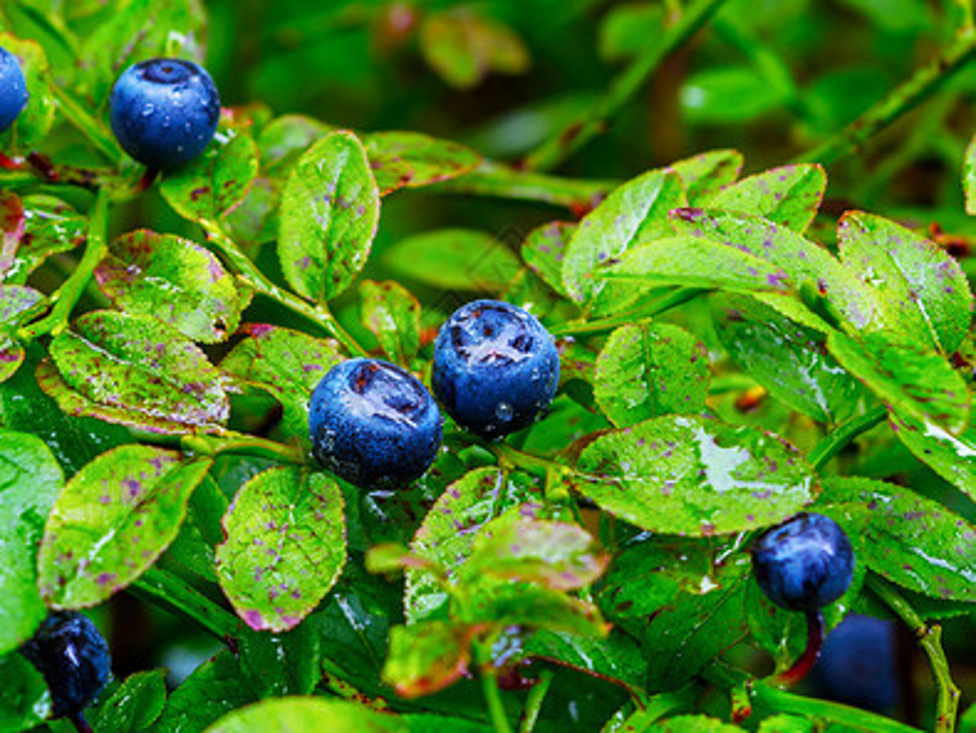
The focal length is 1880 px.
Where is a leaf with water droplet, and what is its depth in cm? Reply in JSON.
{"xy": [115, 523], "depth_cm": 10.7}
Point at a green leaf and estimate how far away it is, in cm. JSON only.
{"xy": [694, 476], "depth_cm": 11.0}
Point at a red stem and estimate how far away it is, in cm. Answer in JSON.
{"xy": [808, 650], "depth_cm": 11.2}
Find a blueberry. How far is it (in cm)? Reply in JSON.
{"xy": [494, 367], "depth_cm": 11.3}
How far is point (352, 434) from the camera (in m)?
0.11
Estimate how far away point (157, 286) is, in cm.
12.6
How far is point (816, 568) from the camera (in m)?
0.11
